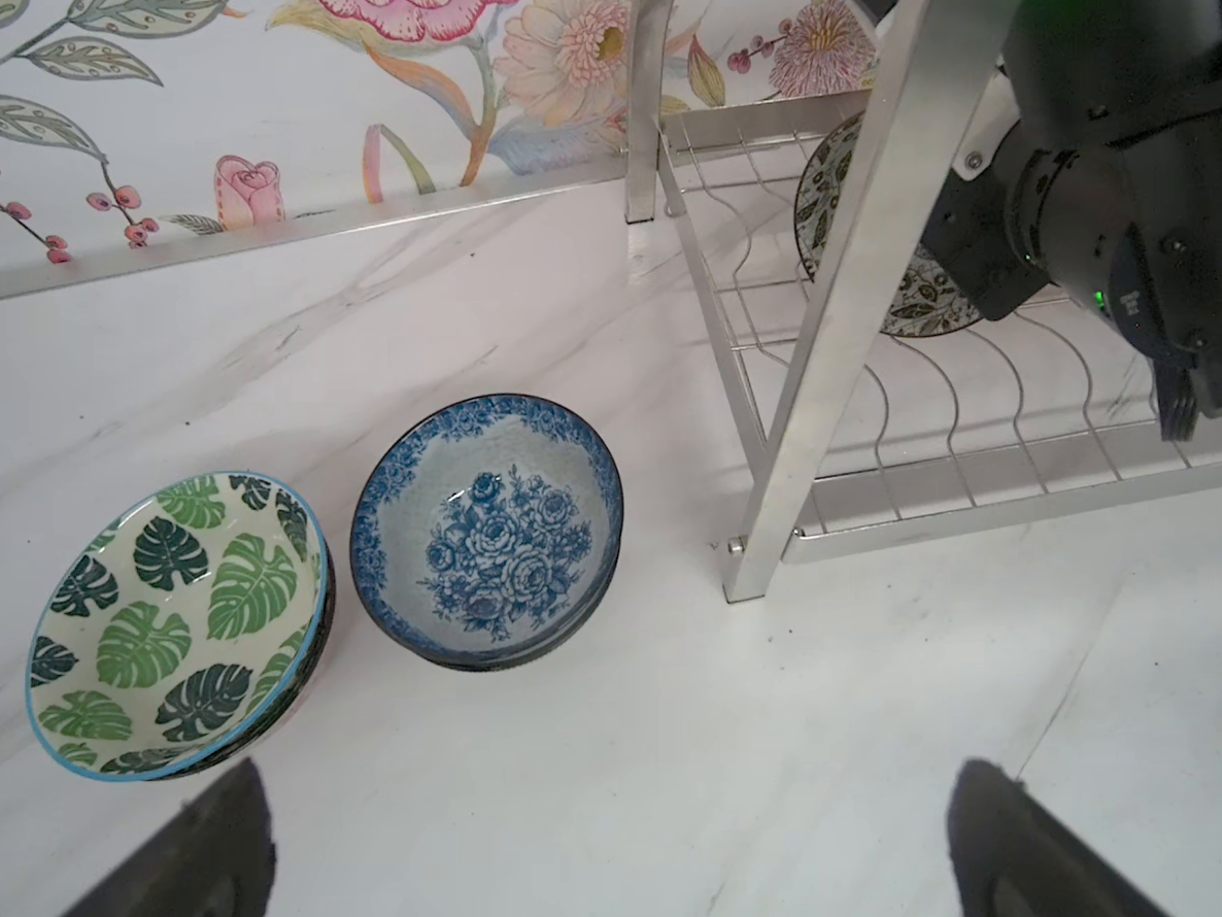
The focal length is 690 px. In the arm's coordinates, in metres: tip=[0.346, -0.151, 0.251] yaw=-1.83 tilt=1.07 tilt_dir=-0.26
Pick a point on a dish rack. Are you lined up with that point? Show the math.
Dish rack: pixel (995, 423)
Spot straight below the gripper: (615, 878)
Error right in the picture ≈ 0.220 m
Error up in the picture ≈ 0.206 m
Picture right, in the arm's axes = (cos(yaw), sin(yaw)) = (cos(-1.83), sin(-1.83)) = (-0.256, -0.967)
Picture up, in the arm's axes = (-sin(yaw), cos(yaw)) = (0.967, -0.256)
Move = error right × picture right + error up × picture up = 0.220 × (-0.256, -0.967) + 0.206 × (0.967, -0.256) = (0.143, -0.265) m
New position = tip + move = (0.346, -0.151) + (0.143, -0.265) = (0.489, -0.416) m
Distance to move = √(0.143² + (-0.265)²) = 0.301 m
Lined up (within 0.02 m)? 0.301 ≥ 0.02, so no
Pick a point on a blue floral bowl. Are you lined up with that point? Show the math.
Blue floral bowl: pixel (487, 518)
Spot straight below the gripper: (615, 878)
Error right in the picture ≈ -0.062 m
Error up in the picture ≈ 0.140 m
Picture right, in the arm's axes = (cos(yaw), sin(yaw)) = (cos(-1.83), sin(-1.83)) = (-0.256, -0.967)
Picture up, in the arm's axes = (-sin(yaw), cos(yaw)) = (0.967, -0.256)
Move = error right × picture right + error up × picture up = -0.062 × (-0.256, -0.967) + 0.140 × (0.967, -0.256) = (0.151, 0.024) m
New position = tip + move = (0.346, -0.151) + (0.151, 0.024) = (0.497, -0.127) m
Distance to move = √(0.151² + 0.024²) = 0.153 m
Lined up (within 0.02 m)? 0.153 ≥ 0.02, so no
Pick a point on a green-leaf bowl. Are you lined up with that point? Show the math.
Green-leaf bowl: pixel (178, 643)
Spot straight below the gripper: (615, 878)
Error right in the picture ≈ -0.201 m
Error up in the picture ≈ 0.087 m
Picture right, in the arm's axes = (cos(yaw), sin(yaw)) = (cos(-1.83), sin(-1.83)) = (-0.256, -0.967)
Picture up, in the arm's axes = (-sin(yaw), cos(yaw)) = (0.967, -0.256)
Move = error right × picture right + error up × picture up = -0.201 × (-0.256, -0.967) + 0.087 × (0.967, -0.256) = (0.136, 0.172) m
New position = tip + move = (0.346, -0.151) + (0.136, 0.172) = (0.482, 0.021) m
Distance to move = √(0.136² + 0.172²) = 0.219 m
Lined up (within 0.02 m)? 0.219 ≥ 0.02, so no
